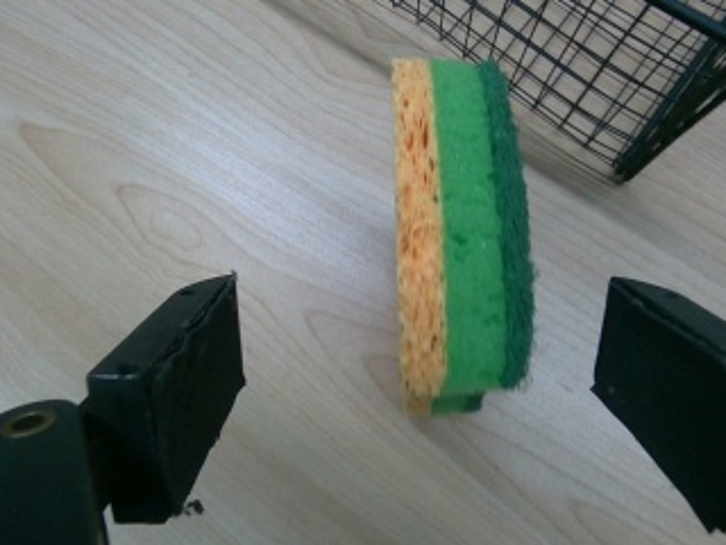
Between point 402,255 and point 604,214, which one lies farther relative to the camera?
point 604,214

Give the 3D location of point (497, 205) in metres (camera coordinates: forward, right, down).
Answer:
(0.092, 0.025, -0.013)

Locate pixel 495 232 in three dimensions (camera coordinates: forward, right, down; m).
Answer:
(0.091, 0.025, -0.007)

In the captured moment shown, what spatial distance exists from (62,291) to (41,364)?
2.9 centimetres

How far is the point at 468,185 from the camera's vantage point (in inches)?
3.68

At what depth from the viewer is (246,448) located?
183 millimetres

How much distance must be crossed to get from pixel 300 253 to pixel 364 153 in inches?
1.98

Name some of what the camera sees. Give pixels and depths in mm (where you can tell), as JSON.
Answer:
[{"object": "sponge", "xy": [463, 239], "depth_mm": 91}, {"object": "black wire basket", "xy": [600, 69]}]

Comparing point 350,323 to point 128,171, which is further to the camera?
point 128,171

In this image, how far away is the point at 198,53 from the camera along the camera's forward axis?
22.5 centimetres

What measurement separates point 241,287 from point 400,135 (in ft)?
0.389

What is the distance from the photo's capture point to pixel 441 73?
0.106 meters

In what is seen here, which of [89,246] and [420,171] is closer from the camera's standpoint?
[420,171]

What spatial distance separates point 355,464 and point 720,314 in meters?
0.149

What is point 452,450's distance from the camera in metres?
0.179

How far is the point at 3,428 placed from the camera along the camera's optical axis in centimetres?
6.3

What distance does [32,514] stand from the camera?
0.163ft

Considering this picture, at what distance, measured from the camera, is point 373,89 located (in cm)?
21.5
